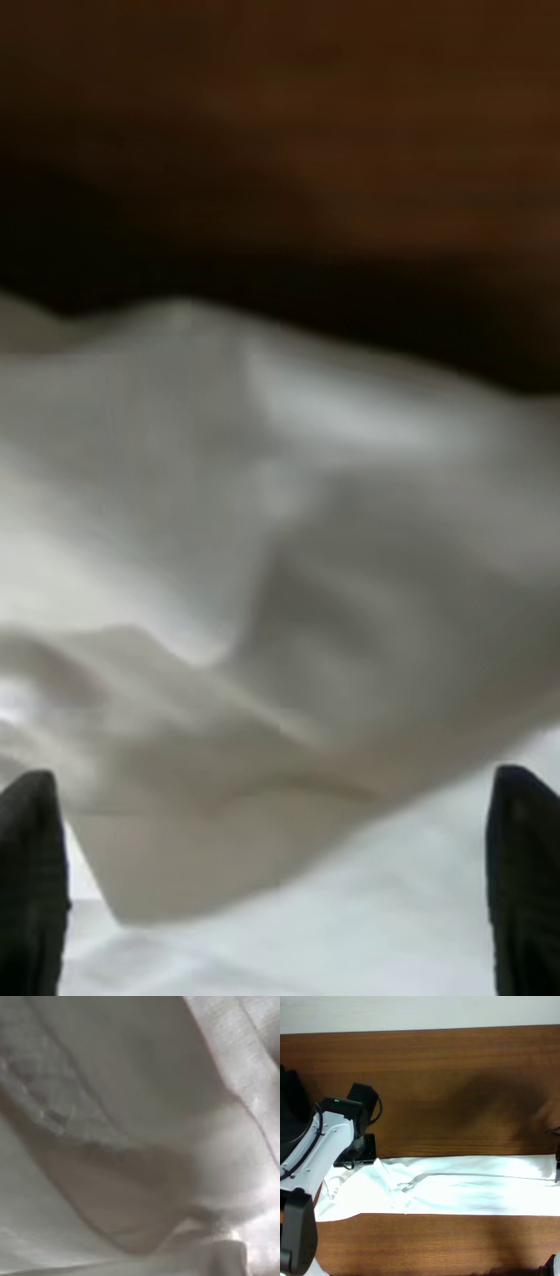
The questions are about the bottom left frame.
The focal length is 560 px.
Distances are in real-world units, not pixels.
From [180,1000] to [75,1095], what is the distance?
21mm

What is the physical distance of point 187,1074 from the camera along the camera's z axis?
0.08m

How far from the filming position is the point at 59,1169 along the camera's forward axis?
0.09 meters

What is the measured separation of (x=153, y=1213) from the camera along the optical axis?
0.10m

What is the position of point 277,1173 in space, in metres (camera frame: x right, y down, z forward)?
(0.023, 0.006, 0.090)

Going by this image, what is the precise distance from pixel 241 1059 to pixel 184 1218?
1.33 inches

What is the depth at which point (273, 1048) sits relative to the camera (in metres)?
0.08

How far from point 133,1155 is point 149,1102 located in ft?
0.04

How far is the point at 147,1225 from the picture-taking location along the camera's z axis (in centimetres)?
10.1

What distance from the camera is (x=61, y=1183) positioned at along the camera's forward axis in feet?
0.31

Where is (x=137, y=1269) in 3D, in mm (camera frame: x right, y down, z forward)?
(0, 26, 108)

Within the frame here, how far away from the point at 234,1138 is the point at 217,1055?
0.047ft

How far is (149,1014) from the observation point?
74mm

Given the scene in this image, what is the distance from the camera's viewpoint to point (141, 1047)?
7.8 centimetres

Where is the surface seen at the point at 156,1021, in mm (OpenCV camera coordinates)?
(2, -15, 75)

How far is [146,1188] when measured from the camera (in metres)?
0.10
